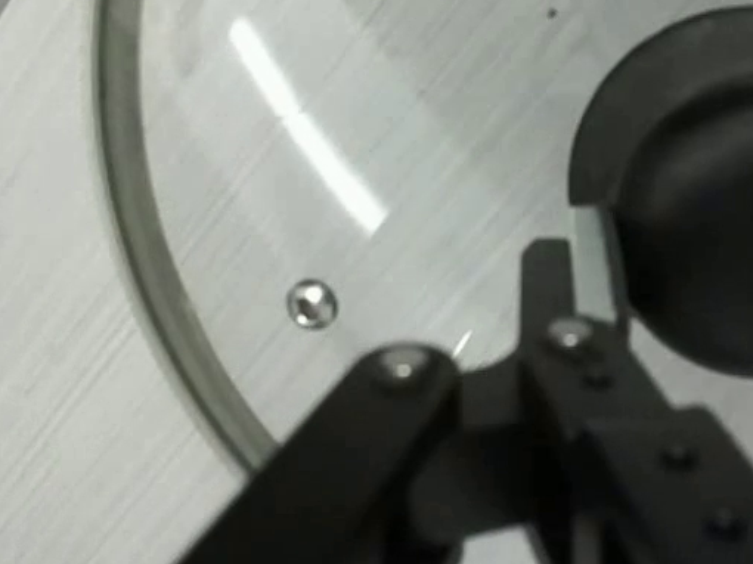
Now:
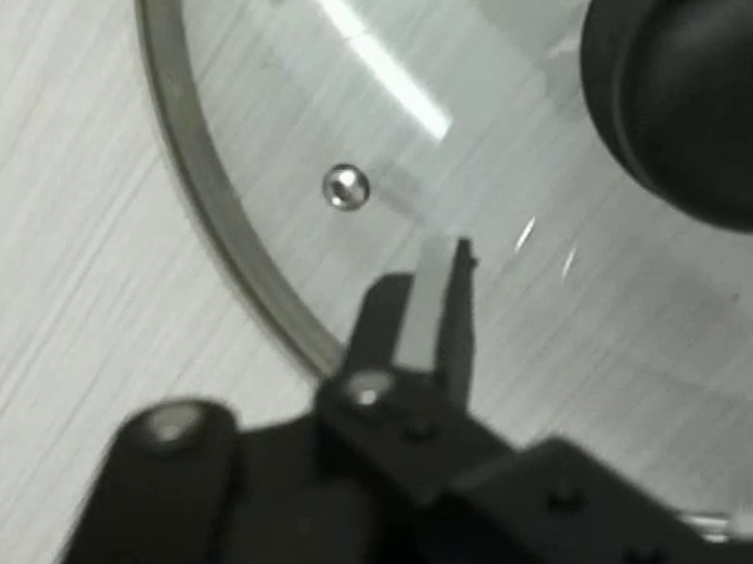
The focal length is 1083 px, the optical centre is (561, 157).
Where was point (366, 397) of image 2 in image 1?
on the gripper
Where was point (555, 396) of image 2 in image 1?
hidden
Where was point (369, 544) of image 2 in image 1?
on the gripper
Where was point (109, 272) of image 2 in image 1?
[232, 224]
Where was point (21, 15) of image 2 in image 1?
out of view
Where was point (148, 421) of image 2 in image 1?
on the gripper
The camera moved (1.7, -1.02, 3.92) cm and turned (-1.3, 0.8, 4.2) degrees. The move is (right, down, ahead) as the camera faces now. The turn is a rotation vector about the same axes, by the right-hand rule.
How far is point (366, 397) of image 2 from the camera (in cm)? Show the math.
Match in image 1: it moves with the camera, so can't triangulate
Depth ≈ 11.2 cm
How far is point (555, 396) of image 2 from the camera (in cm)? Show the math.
Match in image 1: hidden, so can't triangulate
Depth ≈ 28.5 cm
